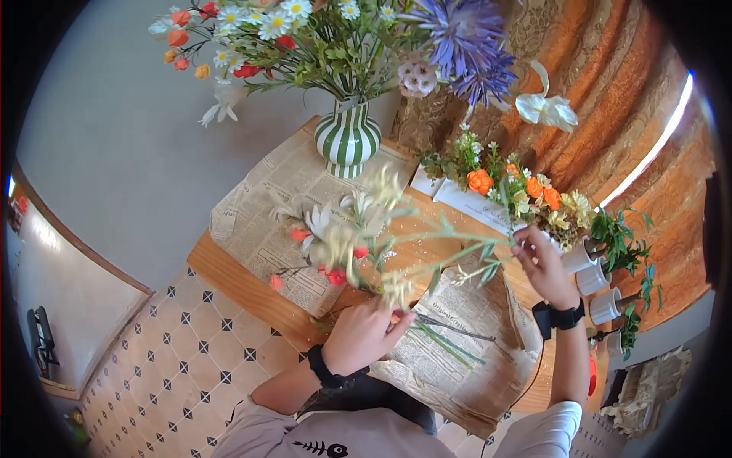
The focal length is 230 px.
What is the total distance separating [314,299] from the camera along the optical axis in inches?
16.35

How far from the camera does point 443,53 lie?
0.126 metres

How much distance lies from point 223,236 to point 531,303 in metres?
0.784

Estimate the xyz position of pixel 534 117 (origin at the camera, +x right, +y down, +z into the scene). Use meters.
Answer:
(0.212, -0.143, 0.211)

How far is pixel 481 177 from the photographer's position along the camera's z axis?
476 millimetres

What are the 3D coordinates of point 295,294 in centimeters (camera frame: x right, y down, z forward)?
(-13.3, 11.9, 41.5)

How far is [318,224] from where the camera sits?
437 mm

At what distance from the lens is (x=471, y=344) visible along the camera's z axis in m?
0.412

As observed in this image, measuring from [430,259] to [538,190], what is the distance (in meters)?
0.319

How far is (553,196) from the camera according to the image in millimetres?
434

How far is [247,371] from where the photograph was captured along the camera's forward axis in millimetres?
928

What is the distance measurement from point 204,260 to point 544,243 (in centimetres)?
63.9

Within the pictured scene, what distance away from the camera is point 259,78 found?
0.287 metres

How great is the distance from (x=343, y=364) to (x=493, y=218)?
500 millimetres

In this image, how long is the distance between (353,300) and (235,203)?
13.32 inches

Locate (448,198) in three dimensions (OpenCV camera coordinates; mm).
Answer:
(207, -81, 559)

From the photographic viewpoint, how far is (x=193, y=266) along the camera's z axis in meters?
0.414

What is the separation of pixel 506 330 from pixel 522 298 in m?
0.128
